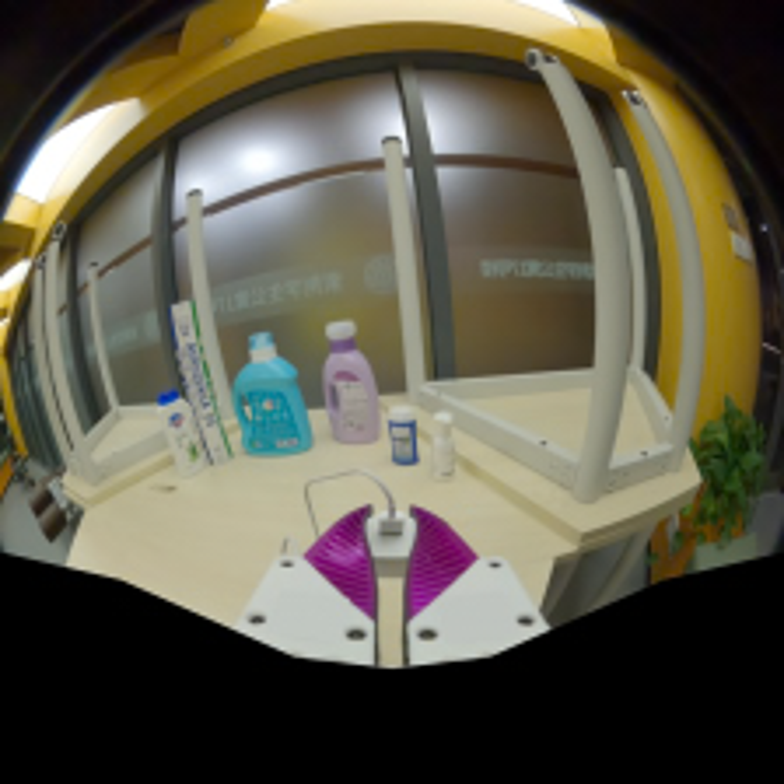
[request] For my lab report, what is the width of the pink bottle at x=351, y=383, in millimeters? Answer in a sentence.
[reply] The true width of the pink bottle at x=351, y=383 is 112 mm.
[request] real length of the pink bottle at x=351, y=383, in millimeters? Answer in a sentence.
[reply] The length of the pink bottle at x=351, y=383 is about 273 mm.
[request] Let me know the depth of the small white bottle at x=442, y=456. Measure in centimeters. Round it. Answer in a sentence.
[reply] The distance from the camera to the small white bottle at x=442, y=456 is 51 cm.
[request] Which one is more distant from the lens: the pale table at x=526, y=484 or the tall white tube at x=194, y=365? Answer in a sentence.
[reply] Comparing the tall white tube at x=194, y=365 and the pale table at x=526, y=484, the more distant object is the tall white tube.
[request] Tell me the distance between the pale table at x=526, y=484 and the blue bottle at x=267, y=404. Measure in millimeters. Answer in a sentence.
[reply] Between the pale table at x=526, y=484 and the blue bottle at x=267, y=404, the distance is 541 mm.
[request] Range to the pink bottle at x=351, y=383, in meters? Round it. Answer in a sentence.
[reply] The camera sees the pink bottle at x=351, y=383 at a depth of 0.65 m.
